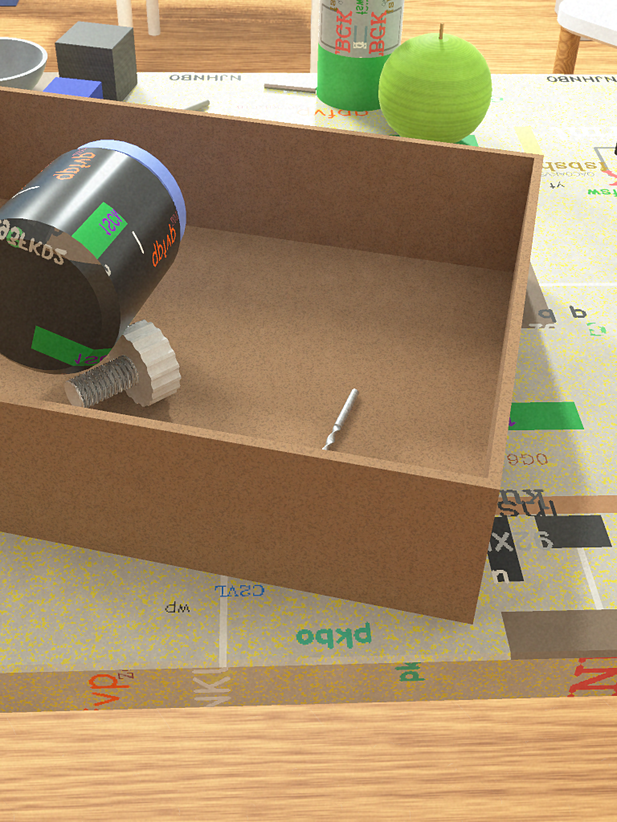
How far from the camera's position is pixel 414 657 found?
40.4 centimetres

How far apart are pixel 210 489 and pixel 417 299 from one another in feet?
0.736

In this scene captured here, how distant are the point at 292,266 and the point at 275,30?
6.799 feet

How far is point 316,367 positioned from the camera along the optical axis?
533mm

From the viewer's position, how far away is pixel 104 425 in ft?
1.283

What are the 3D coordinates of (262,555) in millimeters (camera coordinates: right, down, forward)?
(-18, 57, 418)

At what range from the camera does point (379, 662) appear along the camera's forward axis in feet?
1.322

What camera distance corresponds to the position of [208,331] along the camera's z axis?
553 millimetres

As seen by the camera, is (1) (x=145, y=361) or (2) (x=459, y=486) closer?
(2) (x=459, y=486)

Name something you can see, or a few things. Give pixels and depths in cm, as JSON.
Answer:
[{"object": "cube", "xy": [100, 57], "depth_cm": 74.1}, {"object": "bolt", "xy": [130, 370], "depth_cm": 49.1}]

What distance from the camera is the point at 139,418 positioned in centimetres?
39.0

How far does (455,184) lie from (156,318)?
179 millimetres

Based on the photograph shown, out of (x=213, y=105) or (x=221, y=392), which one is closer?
(x=221, y=392)

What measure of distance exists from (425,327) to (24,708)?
280 mm

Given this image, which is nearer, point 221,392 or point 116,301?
point 116,301

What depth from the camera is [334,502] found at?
39.0 cm

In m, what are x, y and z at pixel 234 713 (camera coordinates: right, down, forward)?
(-0.076, 0.311, 1.083)

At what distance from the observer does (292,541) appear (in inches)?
16.08
